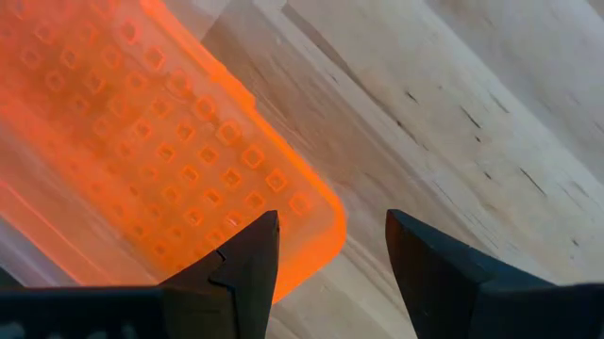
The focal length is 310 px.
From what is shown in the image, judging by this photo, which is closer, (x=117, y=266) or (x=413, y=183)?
(x=413, y=183)

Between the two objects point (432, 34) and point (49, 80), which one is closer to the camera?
point (432, 34)

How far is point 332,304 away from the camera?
0.180 m

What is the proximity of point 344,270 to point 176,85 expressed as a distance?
13.4 centimetres

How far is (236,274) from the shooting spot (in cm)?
6.2

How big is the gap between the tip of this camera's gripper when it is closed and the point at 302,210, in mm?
59

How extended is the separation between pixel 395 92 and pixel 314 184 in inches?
2.40

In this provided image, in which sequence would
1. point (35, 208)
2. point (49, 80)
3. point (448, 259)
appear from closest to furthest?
point (448, 259)
point (49, 80)
point (35, 208)

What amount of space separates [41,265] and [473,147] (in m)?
0.264

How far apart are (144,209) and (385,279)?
14.3 cm

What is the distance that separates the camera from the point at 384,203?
161 millimetres

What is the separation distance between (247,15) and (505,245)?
175mm

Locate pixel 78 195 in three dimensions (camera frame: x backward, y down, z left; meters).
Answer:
(-0.177, 0.014, 0.134)

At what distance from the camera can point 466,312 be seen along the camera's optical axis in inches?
2.44

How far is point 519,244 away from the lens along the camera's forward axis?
160mm

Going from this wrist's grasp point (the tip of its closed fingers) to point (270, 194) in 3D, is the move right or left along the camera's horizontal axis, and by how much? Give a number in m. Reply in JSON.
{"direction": "left", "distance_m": 0.031}

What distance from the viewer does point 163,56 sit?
151 mm

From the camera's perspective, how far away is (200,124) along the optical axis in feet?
0.520

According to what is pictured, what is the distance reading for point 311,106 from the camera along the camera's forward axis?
0.498 feet

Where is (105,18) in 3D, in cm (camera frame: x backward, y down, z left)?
(-14.9, -7.5, 10.0)

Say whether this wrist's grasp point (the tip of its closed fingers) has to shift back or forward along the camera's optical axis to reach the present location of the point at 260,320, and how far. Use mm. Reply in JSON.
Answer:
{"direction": "back", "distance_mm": 31}

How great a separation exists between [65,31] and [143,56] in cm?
4.2

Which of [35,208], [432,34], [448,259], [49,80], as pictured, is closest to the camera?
[448,259]

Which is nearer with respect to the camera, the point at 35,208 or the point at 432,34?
the point at 432,34

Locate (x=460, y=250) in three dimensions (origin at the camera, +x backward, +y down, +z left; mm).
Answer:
(-74, 19, -37)

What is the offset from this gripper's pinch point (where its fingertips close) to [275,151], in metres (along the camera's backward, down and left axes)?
(-0.050, -0.029, 0.028)

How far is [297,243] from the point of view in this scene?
0.564ft
